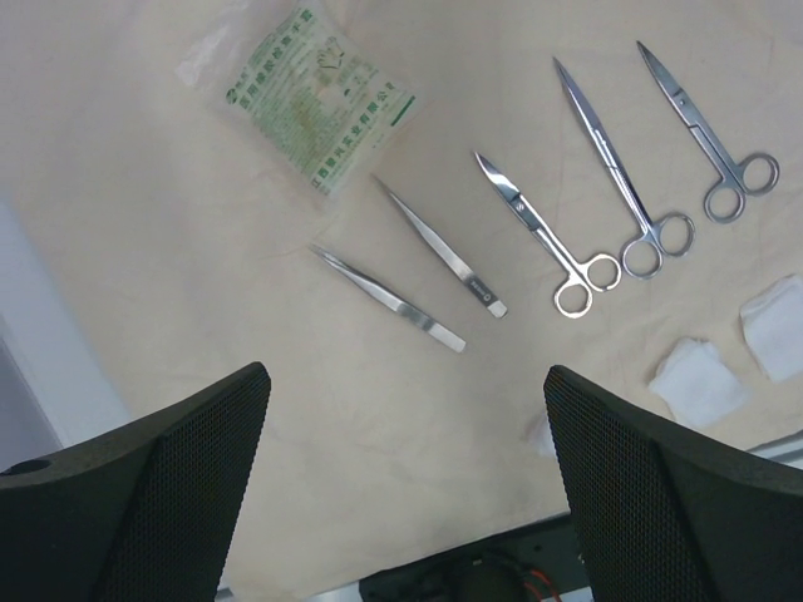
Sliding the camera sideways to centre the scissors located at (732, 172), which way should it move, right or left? right
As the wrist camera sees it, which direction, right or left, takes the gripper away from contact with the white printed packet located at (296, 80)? right
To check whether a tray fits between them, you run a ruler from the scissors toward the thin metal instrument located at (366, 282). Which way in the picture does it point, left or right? left
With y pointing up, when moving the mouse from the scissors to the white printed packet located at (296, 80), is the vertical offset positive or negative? positive
